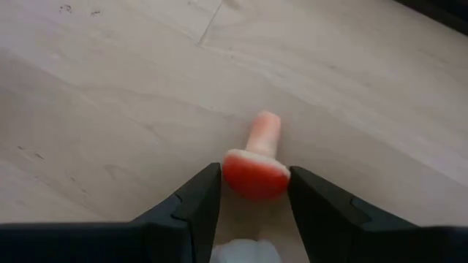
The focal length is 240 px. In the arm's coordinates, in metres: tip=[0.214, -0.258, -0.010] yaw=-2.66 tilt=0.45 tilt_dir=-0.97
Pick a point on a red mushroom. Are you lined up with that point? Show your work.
Red mushroom: pixel (255, 167)
Where the gripper would land: (258, 172)
Offset right in the image ≈ -0.002 m
Offset up in the image ≈ 0.003 m
Image right, in the arm's axes = (cos(yaw), sin(yaw)) = (cos(-2.66), sin(-2.66)) = (-0.886, -0.463)
Image up, in the arm's axes = (-sin(yaw), cos(yaw)) = (0.463, -0.886)
Move = offset right × image right + offset up × image up = -0.002 × (-0.886, -0.463) + 0.003 × (0.463, -0.886) = (0.003, -0.002) m
Target = tip + move = (0.214, -0.258) + (0.003, -0.002) = (0.217, -0.260) m
Length of the move = √(0.003² + (-0.002)²) = 0.004 m
Lined up (within 0.02 m)? 0.004 < 0.02, so yes
